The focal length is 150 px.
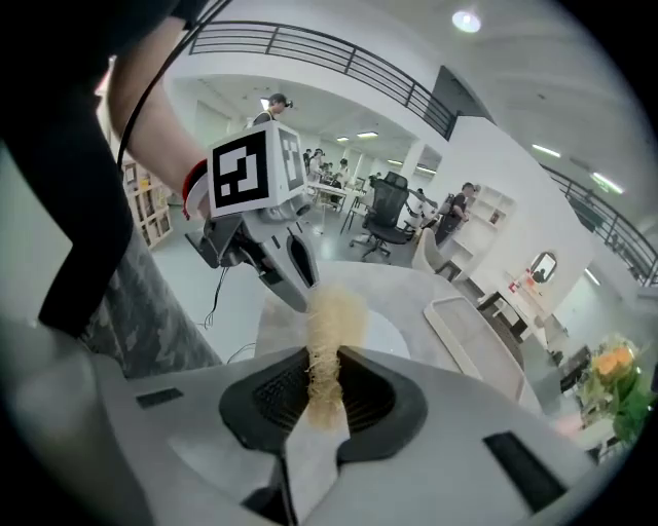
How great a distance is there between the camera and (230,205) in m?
0.104

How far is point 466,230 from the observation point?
7.740ft

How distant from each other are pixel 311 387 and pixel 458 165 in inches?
171.25

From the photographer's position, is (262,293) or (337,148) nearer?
(262,293)

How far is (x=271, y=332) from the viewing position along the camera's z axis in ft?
0.622

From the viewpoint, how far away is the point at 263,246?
0.426 ft

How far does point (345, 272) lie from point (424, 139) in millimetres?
4096

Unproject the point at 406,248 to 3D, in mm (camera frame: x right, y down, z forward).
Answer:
(1521, -392, 2873)

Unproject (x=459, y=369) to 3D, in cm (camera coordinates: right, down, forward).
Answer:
(24.0, 18.8, 20.7)

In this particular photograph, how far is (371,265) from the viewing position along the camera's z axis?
412 millimetres

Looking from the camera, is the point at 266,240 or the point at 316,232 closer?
the point at 266,240

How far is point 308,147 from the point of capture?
348.7 centimetres

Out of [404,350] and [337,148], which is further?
[337,148]

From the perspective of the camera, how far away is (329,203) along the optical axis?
3.189 meters

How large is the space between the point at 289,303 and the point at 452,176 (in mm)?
4226

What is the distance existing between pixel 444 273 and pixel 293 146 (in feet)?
4.815

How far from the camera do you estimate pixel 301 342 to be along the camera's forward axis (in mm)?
191

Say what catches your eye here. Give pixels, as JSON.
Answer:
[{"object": "pale yellow fibre scrubber", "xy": [332, 329]}]
